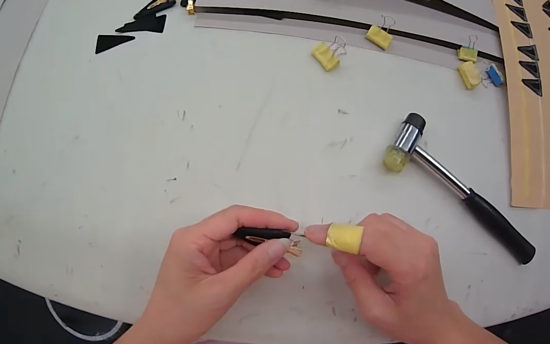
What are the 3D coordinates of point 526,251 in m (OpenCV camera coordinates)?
(0.309, 0.103, 0.290)

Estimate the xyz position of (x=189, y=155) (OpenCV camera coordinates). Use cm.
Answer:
(-7.9, -1.5, 28.8)

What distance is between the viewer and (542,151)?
0.313 meters

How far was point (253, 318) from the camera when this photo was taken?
269 millimetres

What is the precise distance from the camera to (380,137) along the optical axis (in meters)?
0.301

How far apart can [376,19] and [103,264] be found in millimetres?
381

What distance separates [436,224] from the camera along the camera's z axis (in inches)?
11.59

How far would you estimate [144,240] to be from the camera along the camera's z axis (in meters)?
0.272

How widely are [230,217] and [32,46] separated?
337mm

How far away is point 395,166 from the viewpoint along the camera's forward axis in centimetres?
28.0

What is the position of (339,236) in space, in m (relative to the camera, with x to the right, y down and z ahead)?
(0.045, 0.045, 0.215)

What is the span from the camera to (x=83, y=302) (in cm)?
25.8

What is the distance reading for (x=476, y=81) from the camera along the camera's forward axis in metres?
0.309

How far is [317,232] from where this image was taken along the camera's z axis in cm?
22.6
